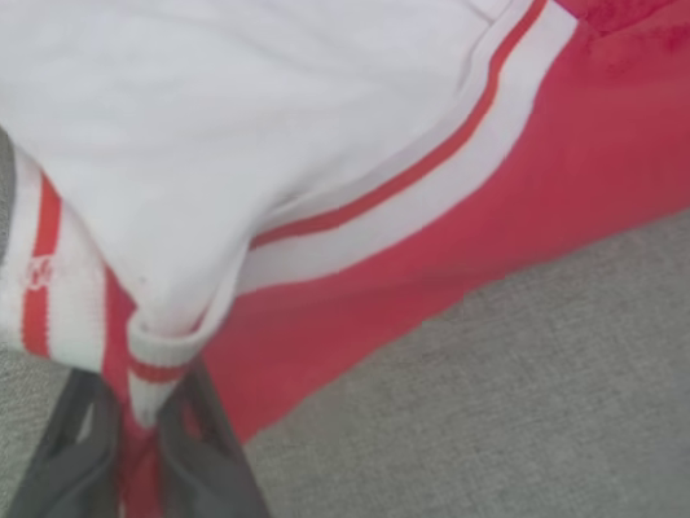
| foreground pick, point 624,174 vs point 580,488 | point 580,488 |
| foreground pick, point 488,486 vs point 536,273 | point 488,486 |
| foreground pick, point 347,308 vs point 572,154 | point 347,308 |
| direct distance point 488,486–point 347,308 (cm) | 5.6 |
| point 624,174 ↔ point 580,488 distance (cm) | 8.6 |
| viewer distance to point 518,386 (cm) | 17.8 |
